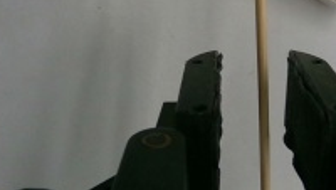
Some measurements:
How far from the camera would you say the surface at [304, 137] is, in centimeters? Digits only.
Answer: 8.3
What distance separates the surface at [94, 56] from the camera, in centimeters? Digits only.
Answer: 12.9
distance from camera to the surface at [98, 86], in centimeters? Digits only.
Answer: 13.0
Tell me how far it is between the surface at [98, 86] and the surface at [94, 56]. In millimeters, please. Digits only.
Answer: 10
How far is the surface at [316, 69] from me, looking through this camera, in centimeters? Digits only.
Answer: 8.5
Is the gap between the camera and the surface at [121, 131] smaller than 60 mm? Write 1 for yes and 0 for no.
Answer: 0
